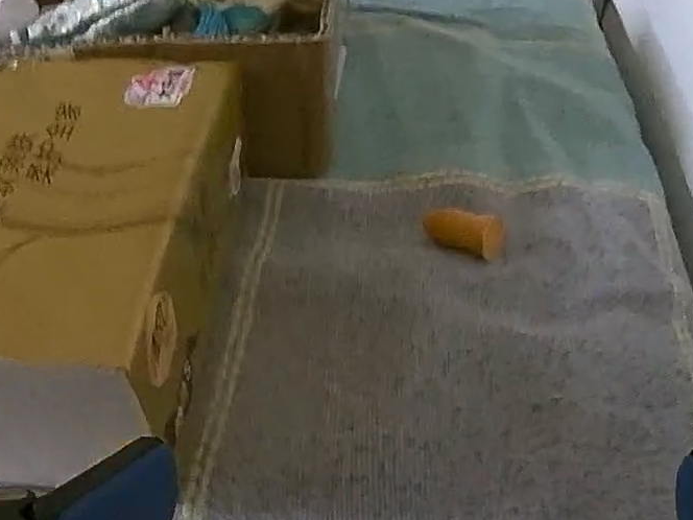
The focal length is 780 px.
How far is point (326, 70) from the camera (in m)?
0.27
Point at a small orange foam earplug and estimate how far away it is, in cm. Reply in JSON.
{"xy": [458, 230], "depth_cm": 26.0}
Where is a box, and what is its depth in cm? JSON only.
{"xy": [18, 320], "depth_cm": 16.3}
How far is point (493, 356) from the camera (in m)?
0.23
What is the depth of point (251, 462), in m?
0.21
